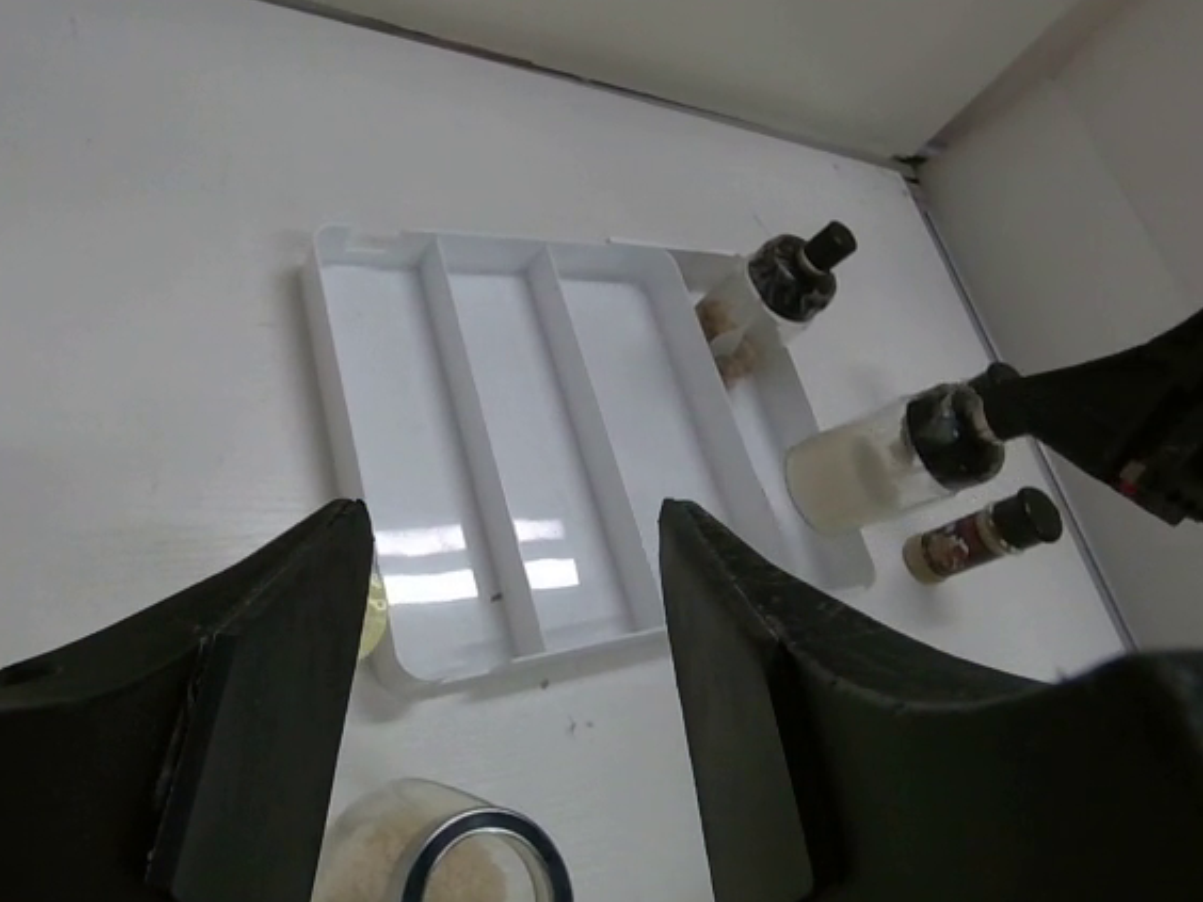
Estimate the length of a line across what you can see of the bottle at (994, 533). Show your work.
Physical span ≈ 10.9 cm
Edges: (910, 569), (1055, 507)
Span in pixels = √((1055 - 910)² + (569 - 507)²) = 158 px
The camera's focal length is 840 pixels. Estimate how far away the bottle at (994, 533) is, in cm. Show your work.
Distance from the camera = focal length · physical span / span in pixels = 840 · 10.9 / 158 = 57.9 cm
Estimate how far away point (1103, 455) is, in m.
0.371
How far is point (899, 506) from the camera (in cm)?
48.0
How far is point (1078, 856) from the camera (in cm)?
3.9
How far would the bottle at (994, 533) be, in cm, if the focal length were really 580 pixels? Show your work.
Distance from the camera = focal length · physical span / span in pixels = 580 · 10.9 / 158 = 40.0 cm
